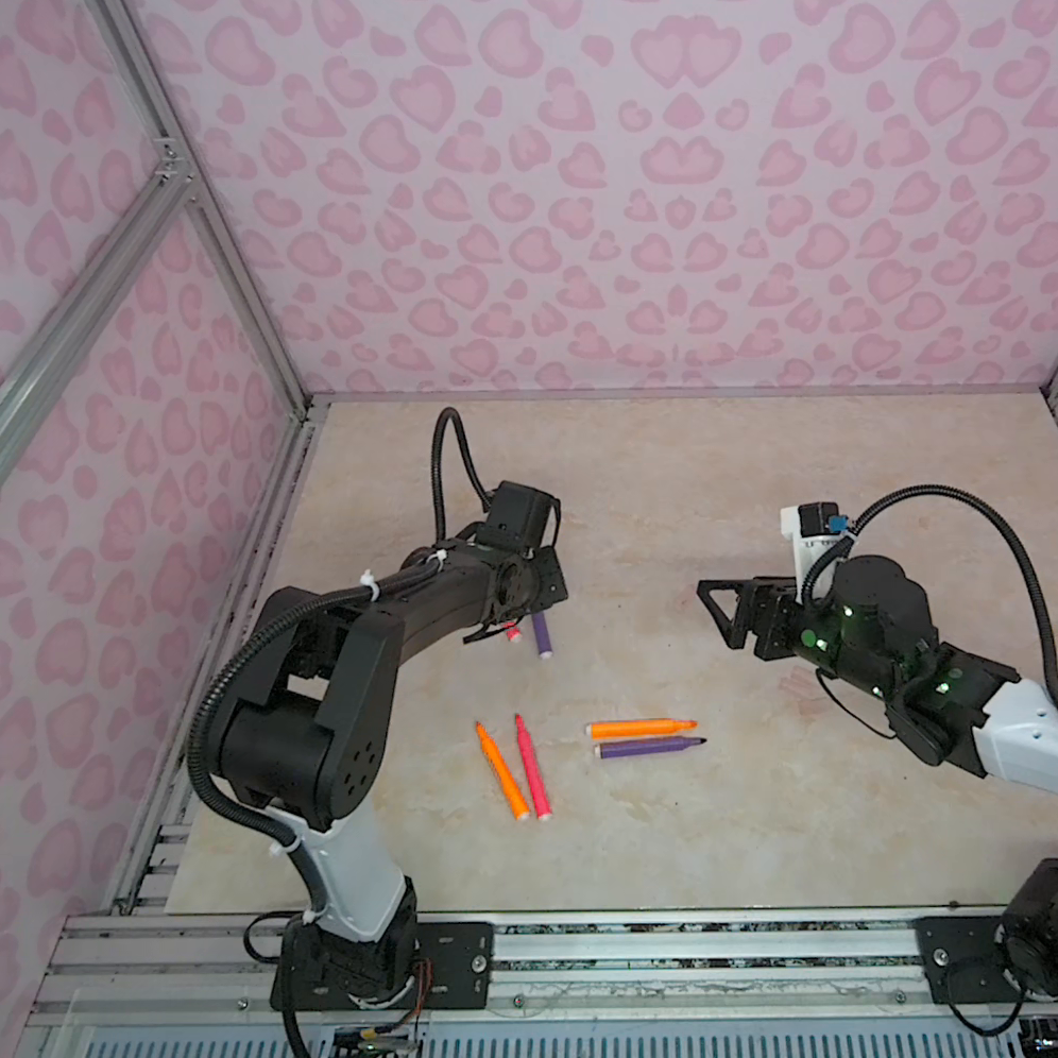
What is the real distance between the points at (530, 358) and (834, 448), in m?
0.477
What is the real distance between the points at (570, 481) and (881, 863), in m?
0.605
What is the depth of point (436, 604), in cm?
61.3
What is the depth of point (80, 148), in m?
0.799
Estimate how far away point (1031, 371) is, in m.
1.248
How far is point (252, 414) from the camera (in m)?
1.156
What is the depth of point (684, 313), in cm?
116.0
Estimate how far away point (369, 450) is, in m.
1.187
